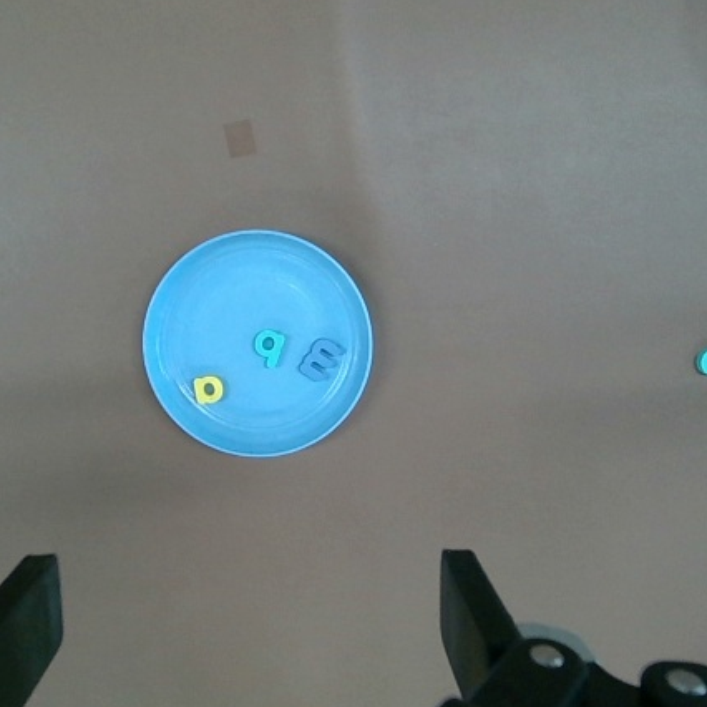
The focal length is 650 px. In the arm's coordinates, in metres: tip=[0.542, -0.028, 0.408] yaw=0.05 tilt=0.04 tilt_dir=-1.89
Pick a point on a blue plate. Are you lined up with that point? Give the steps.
Blue plate: at (258, 342)
Going straight down, the gripper lands at: (289, 332)
Gap right in the image ≈ -0.027 m
Gap up in the image ≈ -0.009 m
Image right, in the arm's axes = (cos(yaw), sin(yaw)) = (cos(0.05), sin(0.05)) = (0.999, 0.050)
Image up, in the arm's axes = (-sin(yaw), cos(yaw)) = (-0.050, 0.999)
Move = gap right · image right + gap up · image up = -0.027 · (0.999, 0.050) + (-0.009) · (-0.050, 0.999) = (-0.027, -0.010) m
New position = tip + move = (0.542, -0.028) + (-0.027, -0.010) = (0.515, -0.038) m
Length of the move = √((-0.027)² + (-0.010)²) = 0.029 m
Lined up (within 0.02 m)? 0.029 ≥ 0.02, so no
